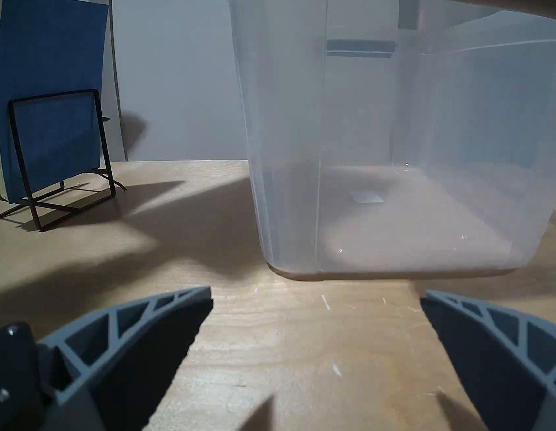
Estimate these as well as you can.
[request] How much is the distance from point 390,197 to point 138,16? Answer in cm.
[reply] 165.4
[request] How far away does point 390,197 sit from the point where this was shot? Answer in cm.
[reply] 20.1
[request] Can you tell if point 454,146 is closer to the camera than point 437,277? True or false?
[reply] true
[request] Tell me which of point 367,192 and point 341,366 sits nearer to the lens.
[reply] point 341,366
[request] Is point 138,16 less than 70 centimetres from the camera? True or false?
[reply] false
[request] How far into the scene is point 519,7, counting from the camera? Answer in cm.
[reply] 11.8
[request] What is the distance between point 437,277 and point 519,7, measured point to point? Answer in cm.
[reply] 18.9
